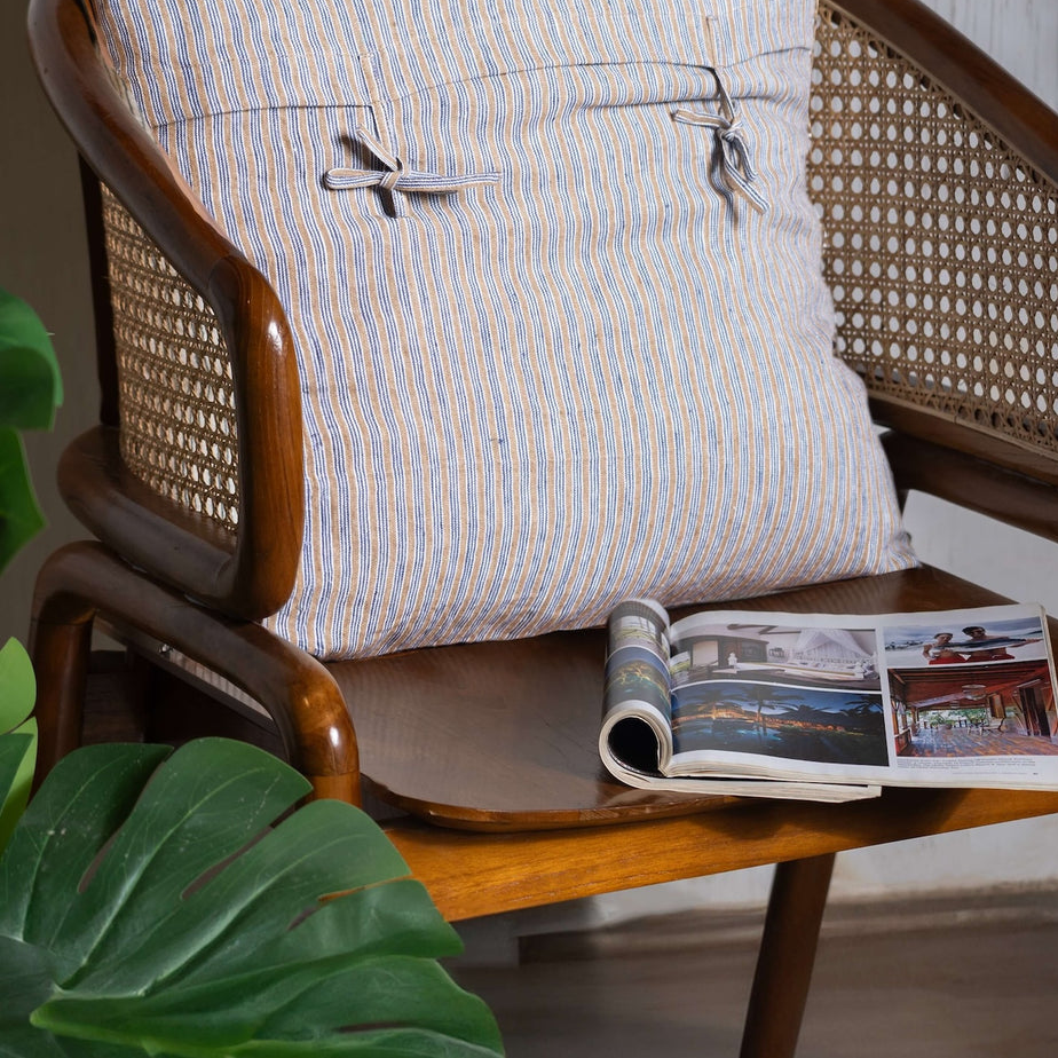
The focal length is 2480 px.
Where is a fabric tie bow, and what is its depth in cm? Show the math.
Position in the image: (399, 175)
Endpoints: (330, 168), (497, 183)
Span in pixels = √((497 - 330)² + (183 - 168)²) = 168 px
Real span ≈ 10.1 cm
Depth = focal length × real span / span in pixels = 2480 × 10.1 / 168 = 149.1 cm
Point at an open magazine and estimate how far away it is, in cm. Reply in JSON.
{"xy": [831, 701], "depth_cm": 140.5}
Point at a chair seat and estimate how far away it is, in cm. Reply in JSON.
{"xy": [555, 708], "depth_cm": 143.7}
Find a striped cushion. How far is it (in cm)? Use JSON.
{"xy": [510, 208], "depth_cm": 154.2}
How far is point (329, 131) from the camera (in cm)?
149.9
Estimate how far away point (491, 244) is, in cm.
153.1
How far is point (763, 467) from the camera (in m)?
1.570
